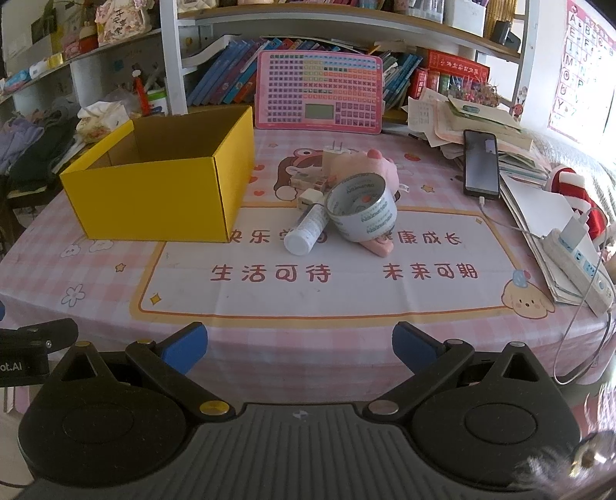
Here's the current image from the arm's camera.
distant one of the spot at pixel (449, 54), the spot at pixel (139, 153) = spot at pixel (449, 54)
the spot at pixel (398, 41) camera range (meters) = 0.635
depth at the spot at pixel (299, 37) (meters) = 0.592
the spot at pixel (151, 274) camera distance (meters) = 0.314
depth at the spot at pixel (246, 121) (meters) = 0.411
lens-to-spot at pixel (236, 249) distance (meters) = 0.350
